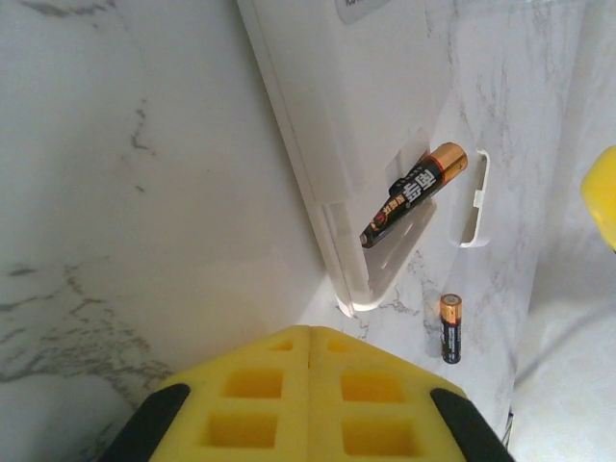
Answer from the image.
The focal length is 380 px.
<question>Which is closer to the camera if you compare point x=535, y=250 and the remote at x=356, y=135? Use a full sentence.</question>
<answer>Point x=535, y=250 and the remote at x=356, y=135 differ in depth, and the closer of them is the remote at x=356, y=135.</answer>
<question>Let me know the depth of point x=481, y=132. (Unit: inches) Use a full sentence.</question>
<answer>In this image, the depth of point x=481, y=132 is roughly 8.4 inches.</answer>
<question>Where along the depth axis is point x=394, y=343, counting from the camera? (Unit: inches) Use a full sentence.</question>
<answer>From the viewpoint of this photo, point x=394, y=343 is 6.2 inches away.</answer>
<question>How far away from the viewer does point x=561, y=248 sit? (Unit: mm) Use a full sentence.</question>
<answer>Point x=561, y=248 has a depth from the camera of 598 millimetres.</answer>
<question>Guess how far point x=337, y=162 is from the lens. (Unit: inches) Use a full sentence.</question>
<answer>The range from the camera to point x=337, y=162 is 3.0 inches.</answer>
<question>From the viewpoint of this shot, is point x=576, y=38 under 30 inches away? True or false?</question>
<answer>true</answer>
